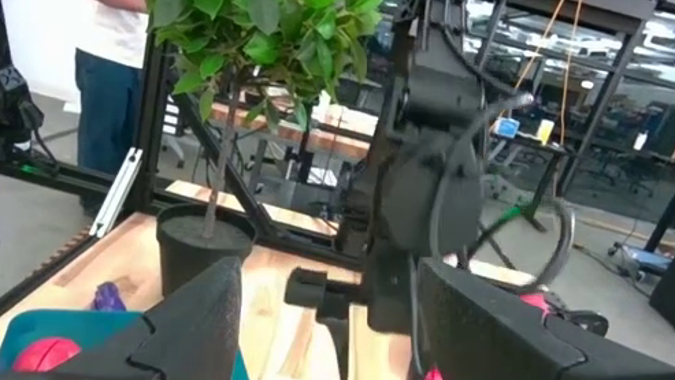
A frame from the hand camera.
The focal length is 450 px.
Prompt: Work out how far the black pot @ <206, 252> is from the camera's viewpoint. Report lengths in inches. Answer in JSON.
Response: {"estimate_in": 18.5}

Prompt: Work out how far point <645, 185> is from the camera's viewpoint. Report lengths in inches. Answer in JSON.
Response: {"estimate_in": 182.0}

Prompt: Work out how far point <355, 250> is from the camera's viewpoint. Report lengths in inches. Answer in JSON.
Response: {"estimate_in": 28.9}

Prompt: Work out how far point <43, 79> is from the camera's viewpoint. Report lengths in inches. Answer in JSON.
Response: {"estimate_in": 144.2}

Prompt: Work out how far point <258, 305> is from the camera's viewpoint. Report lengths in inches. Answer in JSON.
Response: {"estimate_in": 22.2}

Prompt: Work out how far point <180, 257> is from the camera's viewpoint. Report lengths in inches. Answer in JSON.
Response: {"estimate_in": 18.8}

